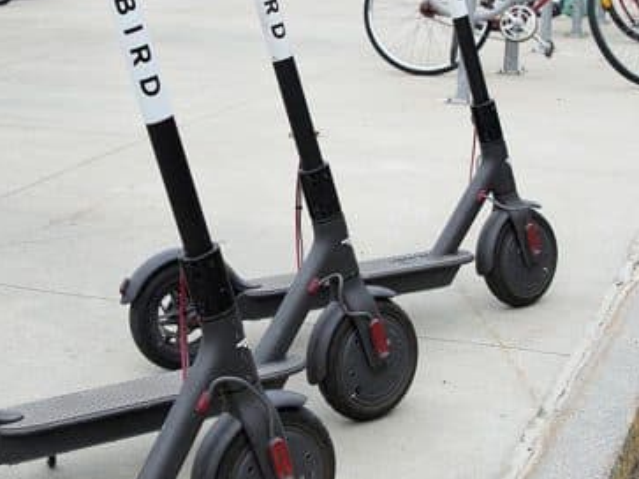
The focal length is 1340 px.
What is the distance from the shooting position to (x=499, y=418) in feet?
11.4

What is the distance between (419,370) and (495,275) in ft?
1.81

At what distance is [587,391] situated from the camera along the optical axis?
3547mm

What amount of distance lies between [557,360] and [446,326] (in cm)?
44

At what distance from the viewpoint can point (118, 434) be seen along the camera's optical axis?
3.09m

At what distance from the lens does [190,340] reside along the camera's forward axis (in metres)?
3.83

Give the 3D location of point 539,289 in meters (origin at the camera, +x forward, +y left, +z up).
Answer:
(4.31, -0.70, -0.16)

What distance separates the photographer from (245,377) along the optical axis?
273cm

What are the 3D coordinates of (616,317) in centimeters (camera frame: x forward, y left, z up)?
(410, -89, -24)

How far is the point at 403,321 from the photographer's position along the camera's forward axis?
11.4 feet

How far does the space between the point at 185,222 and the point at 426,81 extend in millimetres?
6164

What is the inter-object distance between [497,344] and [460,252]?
1.17 feet

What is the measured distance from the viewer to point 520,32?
8.40 m

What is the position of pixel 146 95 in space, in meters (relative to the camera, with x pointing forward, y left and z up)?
(2.62, 0.34, 0.28)

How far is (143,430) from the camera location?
3128 millimetres

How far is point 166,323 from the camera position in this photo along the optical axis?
378 cm

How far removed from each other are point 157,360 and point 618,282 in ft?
5.41

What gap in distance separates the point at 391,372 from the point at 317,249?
0.38 metres
